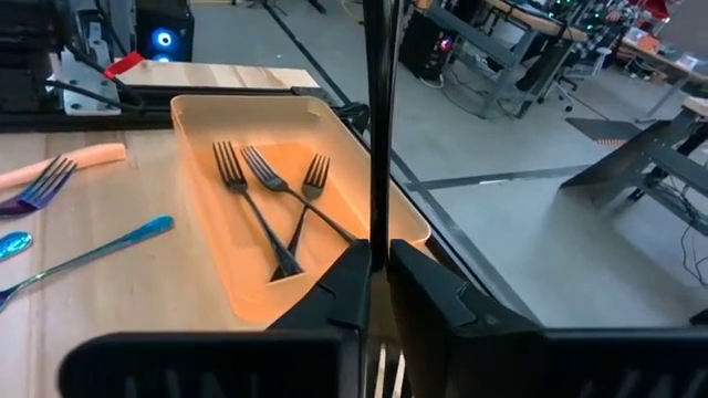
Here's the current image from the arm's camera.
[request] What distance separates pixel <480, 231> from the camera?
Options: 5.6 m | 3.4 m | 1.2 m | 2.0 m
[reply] 2.0 m
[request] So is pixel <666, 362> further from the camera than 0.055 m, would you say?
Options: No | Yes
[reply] No
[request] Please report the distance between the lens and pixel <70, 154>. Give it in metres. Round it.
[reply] 0.3 m
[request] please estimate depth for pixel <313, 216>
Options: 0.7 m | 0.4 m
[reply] 0.4 m
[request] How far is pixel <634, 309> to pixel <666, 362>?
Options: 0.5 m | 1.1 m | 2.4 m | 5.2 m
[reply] 2.4 m
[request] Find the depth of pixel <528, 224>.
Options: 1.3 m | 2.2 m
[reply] 2.2 m
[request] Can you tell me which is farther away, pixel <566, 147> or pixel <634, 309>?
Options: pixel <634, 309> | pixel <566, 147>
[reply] pixel <566, 147>
